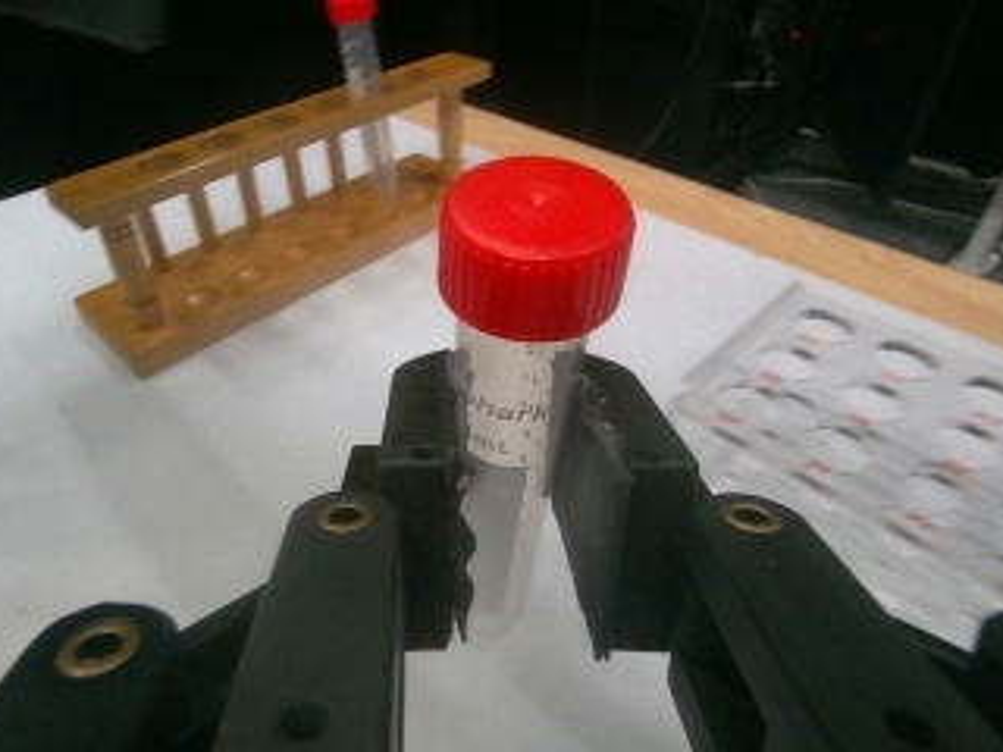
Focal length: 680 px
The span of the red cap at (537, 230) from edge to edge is 0.7 inches.
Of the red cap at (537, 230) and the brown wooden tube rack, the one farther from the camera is the brown wooden tube rack.
